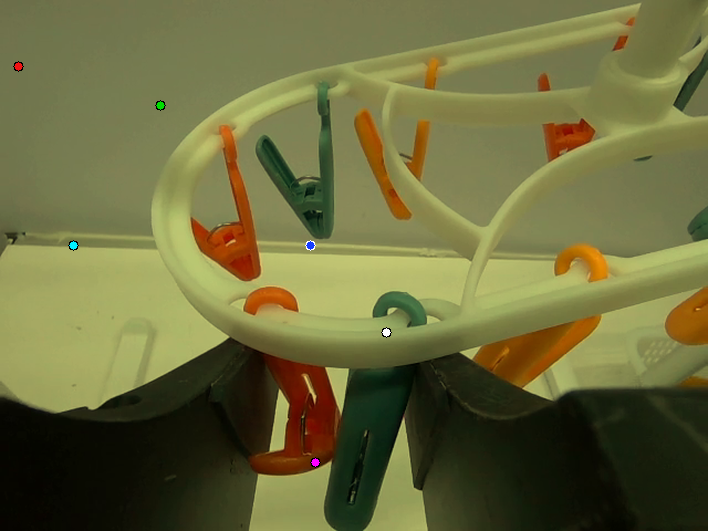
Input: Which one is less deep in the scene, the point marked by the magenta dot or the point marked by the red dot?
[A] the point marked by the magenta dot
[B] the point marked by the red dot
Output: [A]
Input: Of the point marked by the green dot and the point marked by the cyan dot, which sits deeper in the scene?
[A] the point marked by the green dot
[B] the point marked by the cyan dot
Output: [B]
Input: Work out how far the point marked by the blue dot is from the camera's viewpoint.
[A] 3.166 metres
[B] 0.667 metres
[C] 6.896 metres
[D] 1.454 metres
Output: [B]
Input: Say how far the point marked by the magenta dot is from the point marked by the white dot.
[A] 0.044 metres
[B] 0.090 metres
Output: [A]
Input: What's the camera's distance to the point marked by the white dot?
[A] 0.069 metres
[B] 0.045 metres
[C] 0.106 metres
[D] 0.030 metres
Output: [C]
